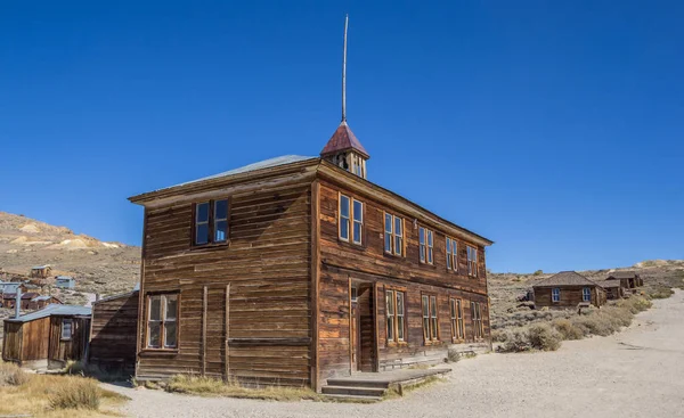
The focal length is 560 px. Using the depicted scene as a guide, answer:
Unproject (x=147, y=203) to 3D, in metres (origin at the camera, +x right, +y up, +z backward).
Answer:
(-6.75, 0.20, -19.52)

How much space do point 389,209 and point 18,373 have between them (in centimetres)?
1276

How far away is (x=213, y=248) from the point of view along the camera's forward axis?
17.5 meters

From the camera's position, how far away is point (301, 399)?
46.6 feet

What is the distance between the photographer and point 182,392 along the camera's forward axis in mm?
16000

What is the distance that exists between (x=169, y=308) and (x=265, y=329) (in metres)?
4.30

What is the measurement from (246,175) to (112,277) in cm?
5569

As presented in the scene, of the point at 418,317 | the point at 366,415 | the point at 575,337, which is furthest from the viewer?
the point at 575,337

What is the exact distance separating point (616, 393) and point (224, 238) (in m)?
11.8

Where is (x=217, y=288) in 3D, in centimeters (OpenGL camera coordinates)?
(-380, -243, -1711)

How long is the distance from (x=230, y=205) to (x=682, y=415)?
12712mm

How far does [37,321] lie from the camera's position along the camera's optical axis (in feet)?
79.7

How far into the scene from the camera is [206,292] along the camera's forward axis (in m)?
17.3

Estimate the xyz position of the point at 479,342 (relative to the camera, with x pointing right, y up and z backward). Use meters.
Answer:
(6.85, -6.65, -28.02)

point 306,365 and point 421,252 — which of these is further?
point 421,252

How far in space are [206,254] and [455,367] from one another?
10469mm

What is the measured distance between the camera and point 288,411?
12344 millimetres

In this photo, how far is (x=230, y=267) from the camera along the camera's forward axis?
17.0 meters

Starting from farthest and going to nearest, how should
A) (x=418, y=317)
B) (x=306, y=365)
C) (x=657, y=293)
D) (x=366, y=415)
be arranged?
(x=657, y=293) → (x=418, y=317) → (x=306, y=365) → (x=366, y=415)

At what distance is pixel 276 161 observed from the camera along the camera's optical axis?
771 inches

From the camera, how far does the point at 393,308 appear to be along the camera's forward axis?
1959 cm

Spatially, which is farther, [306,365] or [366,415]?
[306,365]

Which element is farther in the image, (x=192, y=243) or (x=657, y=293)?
(x=657, y=293)
